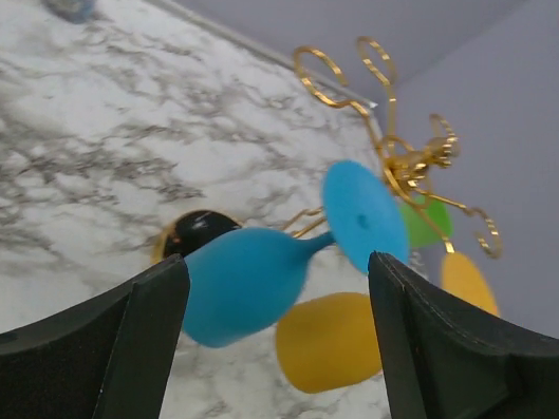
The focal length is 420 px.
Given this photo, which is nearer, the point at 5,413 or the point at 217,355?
the point at 5,413

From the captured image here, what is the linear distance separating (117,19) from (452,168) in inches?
28.75

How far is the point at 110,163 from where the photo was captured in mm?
492

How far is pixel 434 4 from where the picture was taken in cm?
80.8

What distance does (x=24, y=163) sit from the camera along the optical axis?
0.427m

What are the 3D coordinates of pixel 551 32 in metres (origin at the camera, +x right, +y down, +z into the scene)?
(0.545, -0.356, 0.799)

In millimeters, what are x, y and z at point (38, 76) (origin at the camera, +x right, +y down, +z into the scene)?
(-271, -150, 475)

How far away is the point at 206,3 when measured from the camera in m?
0.721

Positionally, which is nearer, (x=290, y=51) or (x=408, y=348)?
(x=408, y=348)

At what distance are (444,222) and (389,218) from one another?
462 millimetres

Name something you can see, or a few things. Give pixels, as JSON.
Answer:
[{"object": "blue glass", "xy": [246, 279]}]

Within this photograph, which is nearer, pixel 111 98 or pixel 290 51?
pixel 111 98

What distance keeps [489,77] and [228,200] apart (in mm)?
669

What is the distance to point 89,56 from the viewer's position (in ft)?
1.749

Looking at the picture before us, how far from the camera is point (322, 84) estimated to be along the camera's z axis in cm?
92.8

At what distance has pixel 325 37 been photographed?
845 millimetres

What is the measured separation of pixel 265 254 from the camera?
0.282 metres

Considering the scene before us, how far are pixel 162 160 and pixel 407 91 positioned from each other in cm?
72.2
